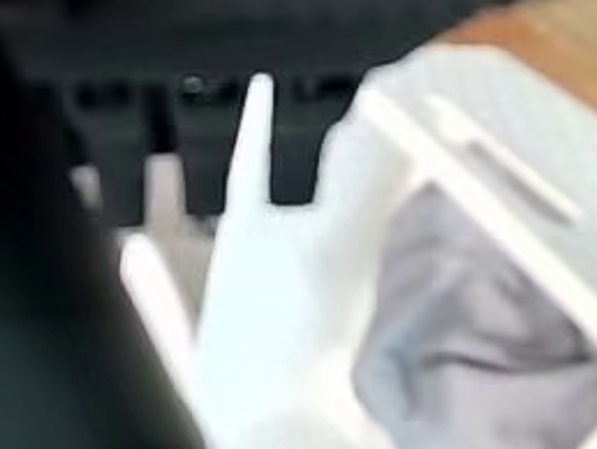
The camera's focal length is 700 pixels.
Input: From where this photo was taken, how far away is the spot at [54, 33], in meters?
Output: 0.063 m.
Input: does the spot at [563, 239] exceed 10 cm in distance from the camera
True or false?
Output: True.
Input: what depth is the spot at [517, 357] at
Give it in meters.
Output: 0.344 m.
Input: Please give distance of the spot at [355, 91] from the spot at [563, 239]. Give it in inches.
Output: 6.9 in.
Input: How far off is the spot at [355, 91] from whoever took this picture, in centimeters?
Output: 10.5 cm.
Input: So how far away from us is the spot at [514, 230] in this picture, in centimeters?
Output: 25.3 cm.
